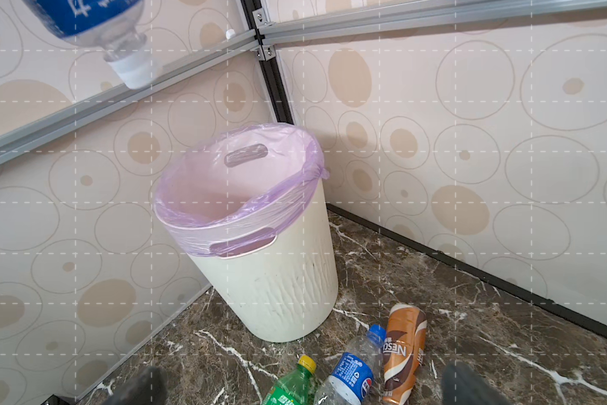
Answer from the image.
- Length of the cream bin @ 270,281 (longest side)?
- 37.5 cm
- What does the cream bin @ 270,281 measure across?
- 21.7 cm
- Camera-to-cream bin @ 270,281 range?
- 42.7 cm
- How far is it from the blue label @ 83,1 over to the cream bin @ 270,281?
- 34.3 cm
